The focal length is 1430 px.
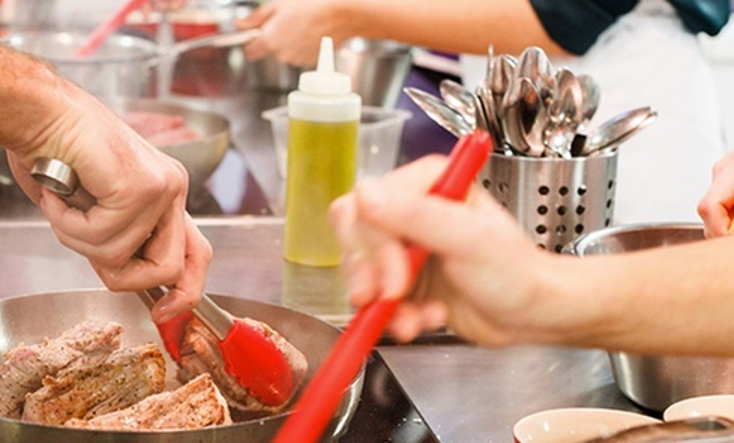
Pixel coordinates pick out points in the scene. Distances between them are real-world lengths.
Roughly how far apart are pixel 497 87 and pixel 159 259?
22.1 inches

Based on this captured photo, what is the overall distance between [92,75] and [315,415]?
156 cm

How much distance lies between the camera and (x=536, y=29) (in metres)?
2.58

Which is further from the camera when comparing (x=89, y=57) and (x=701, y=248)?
(x=89, y=57)

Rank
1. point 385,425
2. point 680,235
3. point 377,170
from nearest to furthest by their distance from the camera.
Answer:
point 385,425 < point 680,235 < point 377,170

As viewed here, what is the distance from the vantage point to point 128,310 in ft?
4.89

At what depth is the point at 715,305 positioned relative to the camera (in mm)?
1092

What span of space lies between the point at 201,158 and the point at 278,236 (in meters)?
0.20

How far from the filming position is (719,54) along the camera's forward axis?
14.3 ft

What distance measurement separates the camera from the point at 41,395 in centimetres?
124

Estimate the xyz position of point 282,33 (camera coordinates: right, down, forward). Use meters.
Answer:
(-0.15, -0.34, 2.57)

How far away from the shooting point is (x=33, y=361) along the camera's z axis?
4.10 feet

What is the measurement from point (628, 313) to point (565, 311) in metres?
0.06

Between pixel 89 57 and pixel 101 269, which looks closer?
pixel 101 269

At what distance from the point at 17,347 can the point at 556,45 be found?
4.91 ft

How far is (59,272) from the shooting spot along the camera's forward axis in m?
1.80

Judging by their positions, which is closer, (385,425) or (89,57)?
(385,425)

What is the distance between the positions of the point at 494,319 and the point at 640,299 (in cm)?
12

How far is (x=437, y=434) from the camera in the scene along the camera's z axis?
4.46 feet

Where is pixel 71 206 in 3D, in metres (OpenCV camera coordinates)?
(-0.28, -0.01, 1.34)

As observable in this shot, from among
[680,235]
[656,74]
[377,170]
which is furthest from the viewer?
[656,74]

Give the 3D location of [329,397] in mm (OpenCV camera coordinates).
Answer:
(-24, 113, 917)

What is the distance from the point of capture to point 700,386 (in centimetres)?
139
